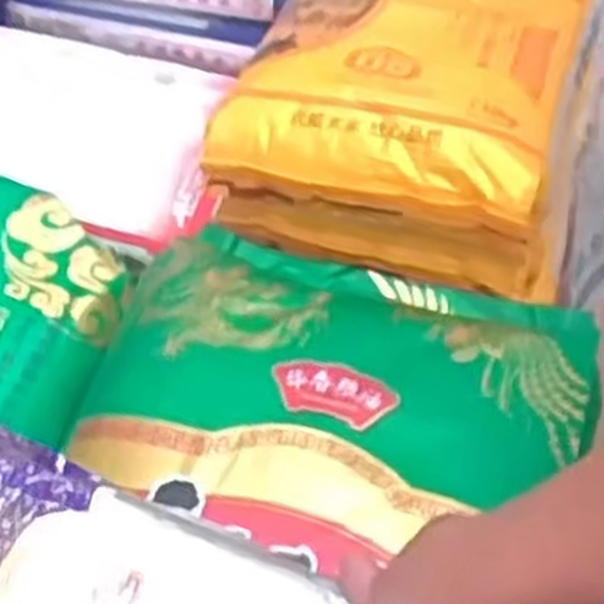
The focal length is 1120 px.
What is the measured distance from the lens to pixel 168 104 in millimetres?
1227

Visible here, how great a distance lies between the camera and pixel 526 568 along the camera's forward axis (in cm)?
48.4

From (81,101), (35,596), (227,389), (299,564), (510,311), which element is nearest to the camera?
(35,596)

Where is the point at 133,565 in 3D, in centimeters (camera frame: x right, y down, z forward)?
(-9.8, 15.3, 66.4)

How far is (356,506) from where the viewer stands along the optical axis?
2.484 feet

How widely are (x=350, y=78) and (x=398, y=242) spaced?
0.14 m

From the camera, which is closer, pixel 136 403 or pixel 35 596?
pixel 35 596

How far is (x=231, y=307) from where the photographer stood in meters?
0.87

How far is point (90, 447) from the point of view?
0.80 meters

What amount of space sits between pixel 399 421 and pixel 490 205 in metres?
0.20

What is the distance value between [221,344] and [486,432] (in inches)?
8.06

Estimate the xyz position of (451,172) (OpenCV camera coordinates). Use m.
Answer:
(0.119, -0.103, 0.889)

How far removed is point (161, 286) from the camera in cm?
89.6

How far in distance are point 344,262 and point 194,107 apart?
33.8 centimetres

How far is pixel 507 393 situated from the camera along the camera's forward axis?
0.83 meters

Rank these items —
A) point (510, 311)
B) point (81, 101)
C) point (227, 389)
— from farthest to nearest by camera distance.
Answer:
point (81, 101)
point (510, 311)
point (227, 389)

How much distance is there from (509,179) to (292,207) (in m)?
0.19

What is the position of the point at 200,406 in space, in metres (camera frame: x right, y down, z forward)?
(-0.073, 0.075, 0.816)

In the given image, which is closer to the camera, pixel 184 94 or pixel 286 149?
pixel 286 149

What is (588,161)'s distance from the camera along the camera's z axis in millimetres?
1203

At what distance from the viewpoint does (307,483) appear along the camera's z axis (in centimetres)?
76.6

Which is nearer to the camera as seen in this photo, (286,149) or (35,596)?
(35,596)

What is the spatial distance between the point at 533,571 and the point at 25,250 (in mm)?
634
